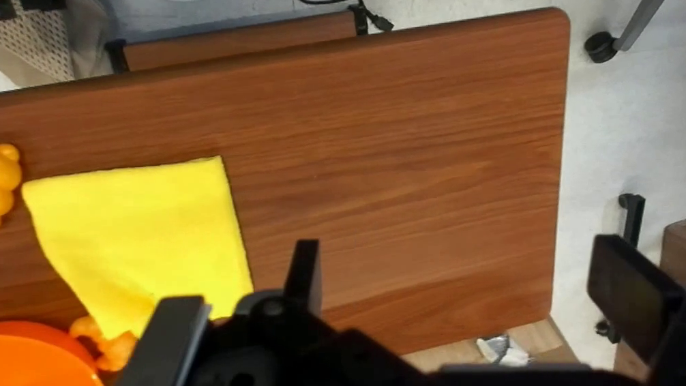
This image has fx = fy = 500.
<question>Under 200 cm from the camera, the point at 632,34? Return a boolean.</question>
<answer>True</answer>
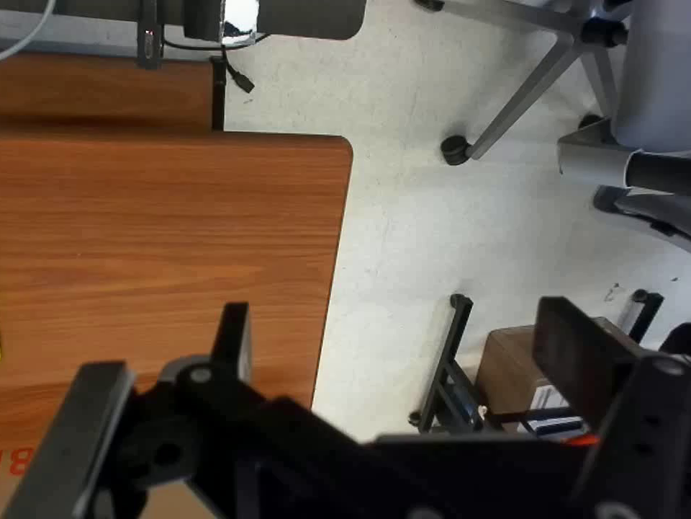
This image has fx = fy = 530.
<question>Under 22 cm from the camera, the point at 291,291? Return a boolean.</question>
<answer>False</answer>
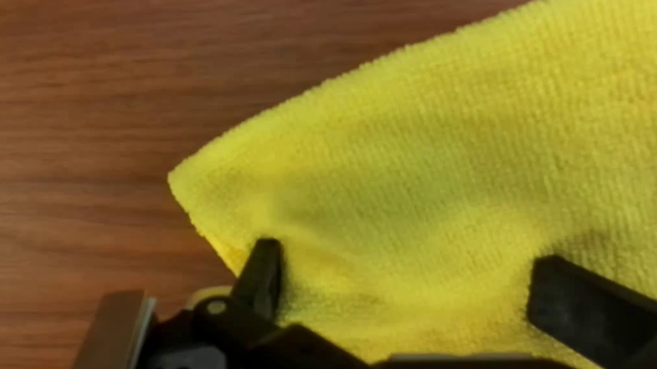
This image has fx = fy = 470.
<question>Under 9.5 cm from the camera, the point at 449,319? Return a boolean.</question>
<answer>False</answer>
